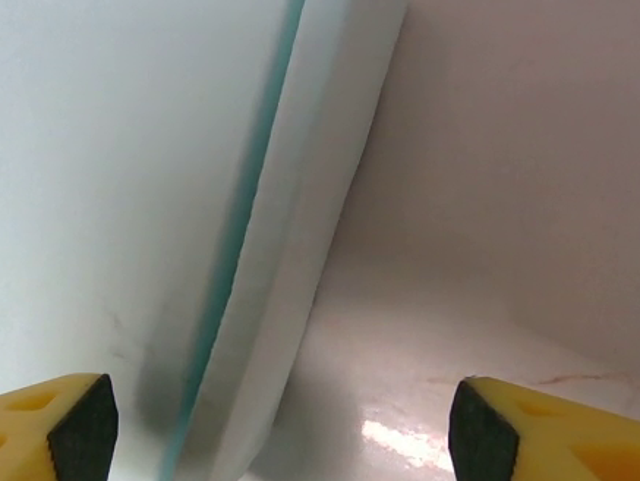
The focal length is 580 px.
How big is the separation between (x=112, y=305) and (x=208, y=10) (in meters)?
0.053

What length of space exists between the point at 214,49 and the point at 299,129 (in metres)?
0.020

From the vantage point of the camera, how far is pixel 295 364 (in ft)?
0.440

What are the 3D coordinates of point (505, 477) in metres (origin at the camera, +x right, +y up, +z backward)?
(0.024, -0.031, -0.079)

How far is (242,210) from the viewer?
9.1 cm

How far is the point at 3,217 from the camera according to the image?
4.30 inches

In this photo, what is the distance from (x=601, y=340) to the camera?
0.363 feet

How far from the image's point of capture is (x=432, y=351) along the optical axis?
123 mm

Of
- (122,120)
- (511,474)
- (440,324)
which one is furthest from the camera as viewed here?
(440,324)

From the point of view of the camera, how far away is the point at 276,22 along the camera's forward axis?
86 millimetres

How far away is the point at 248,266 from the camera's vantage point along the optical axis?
92 mm

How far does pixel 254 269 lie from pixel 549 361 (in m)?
0.061

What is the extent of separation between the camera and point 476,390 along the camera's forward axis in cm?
8.8

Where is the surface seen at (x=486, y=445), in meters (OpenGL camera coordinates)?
(0.023, -0.028, -0.084)

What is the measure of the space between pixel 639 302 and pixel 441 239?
36mm

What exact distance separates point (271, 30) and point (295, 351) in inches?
2.79

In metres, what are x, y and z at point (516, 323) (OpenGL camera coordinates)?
(0.038, -0.016, -0.116)

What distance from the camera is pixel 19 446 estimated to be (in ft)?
0.218

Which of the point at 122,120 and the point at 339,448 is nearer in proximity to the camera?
the point at 122,120

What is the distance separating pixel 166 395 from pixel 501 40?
88 millimetres

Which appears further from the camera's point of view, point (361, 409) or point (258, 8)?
point (361, 409)

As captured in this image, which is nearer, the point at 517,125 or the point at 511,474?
the point at 511,474

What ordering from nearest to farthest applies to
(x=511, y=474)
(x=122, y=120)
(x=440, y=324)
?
(x=511, y=474), (x=122, y=120), (x=440, y=324)
